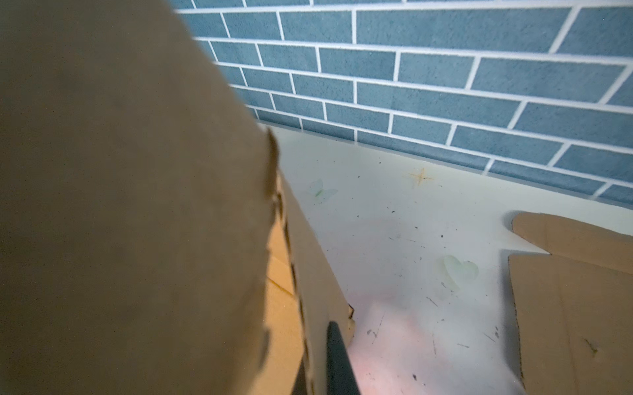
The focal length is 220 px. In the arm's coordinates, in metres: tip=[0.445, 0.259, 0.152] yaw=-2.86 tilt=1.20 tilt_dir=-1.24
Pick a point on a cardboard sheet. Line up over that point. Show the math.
Cardboard sheet: at (572, 287)
Where the gripper would land: (319, 334)
Offset right in the picture ≈ 0.230 m
Offset up in the picture ≈ 0.062 m
Picture right, in the arm's axes = (cos(yaw), sin(yaw)) = (cos(-2.86), sin(-2.86)) = (-0.961, -0.278)
Picture up, in the arm's axes = (-sin(yaw), cos(yaw)) = (0.278, -0.961)
Move = offset right × picture right + offset up × picture up = 0.230 × (-0.961, -0.278) + 0.062 × (0.278, -0.961) = (-0.204, -0.124) m
Goal = tip + move = (0.445, 0.259) + (-0.204, -0.124) = (0.241, 0.135) m
Distance to move = √((-0.204)² + (-0.124)²) = 0.239 m
Already lined up (within 0.02 m)? 0.239 ≥ 0.02, so no
